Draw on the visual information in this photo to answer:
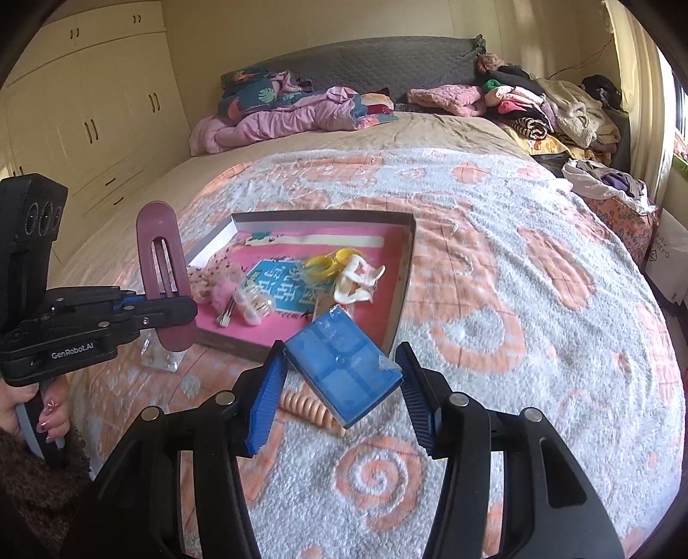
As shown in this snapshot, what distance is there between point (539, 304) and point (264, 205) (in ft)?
1.63

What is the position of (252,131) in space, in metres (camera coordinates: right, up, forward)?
(-0.484, 0.816, 1.203)

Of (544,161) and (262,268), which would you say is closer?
(262,268)

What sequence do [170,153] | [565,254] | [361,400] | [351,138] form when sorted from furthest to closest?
[170,153]
[351,138]
[565,254]
[361,400]

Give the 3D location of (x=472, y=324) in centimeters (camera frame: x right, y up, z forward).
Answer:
(12.4, -4.0, 22.7)

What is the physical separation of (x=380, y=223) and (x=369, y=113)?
4.338 ft

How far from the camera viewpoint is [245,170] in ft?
2.42

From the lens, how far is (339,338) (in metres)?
0.10

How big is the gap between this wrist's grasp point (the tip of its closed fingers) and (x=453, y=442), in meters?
0.07

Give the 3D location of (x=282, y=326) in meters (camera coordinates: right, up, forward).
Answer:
(-0.061, -0.045, 0.263)

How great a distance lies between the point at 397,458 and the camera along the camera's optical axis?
0.15m

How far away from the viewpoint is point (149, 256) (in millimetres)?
138

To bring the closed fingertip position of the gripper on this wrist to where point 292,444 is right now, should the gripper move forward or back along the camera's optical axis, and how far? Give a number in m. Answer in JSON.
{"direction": "forward", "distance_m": 0.047}

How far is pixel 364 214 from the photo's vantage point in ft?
1.16

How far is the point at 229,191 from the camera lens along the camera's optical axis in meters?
0.63

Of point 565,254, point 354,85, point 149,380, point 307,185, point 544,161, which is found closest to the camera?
point 149,380

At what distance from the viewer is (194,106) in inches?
79.74

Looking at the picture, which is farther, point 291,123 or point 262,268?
point 291,123

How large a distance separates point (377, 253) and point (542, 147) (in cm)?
138.1

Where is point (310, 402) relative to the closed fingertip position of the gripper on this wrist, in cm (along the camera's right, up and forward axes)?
(-2.5, -5.5, 5.7)

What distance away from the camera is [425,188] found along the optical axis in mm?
474

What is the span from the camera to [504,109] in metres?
1.02

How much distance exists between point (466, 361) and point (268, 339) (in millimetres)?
186

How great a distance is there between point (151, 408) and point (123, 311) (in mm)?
83

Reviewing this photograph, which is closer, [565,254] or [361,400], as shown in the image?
[361,400]

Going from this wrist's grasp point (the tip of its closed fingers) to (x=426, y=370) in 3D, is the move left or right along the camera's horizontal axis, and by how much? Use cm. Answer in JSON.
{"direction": "right", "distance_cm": 3.1}

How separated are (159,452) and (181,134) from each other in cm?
317.7
